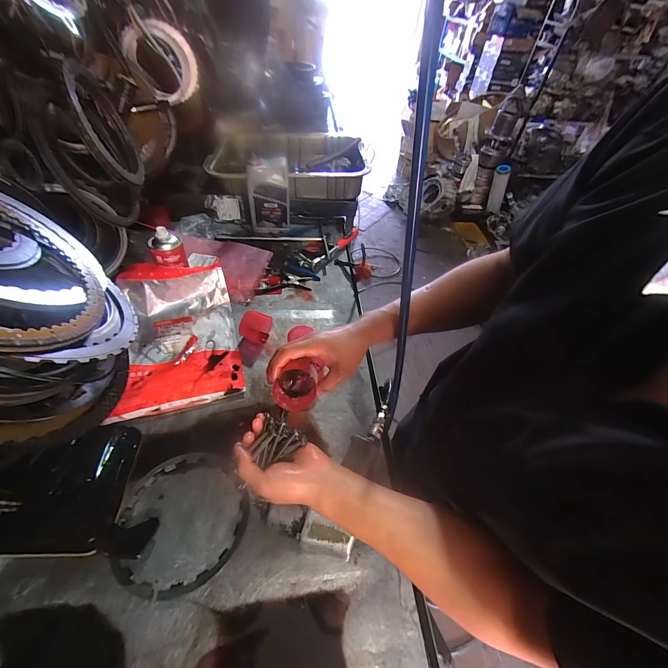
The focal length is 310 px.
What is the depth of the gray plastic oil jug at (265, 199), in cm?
88.4
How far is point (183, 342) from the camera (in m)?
0.585
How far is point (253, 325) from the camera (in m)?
0.668
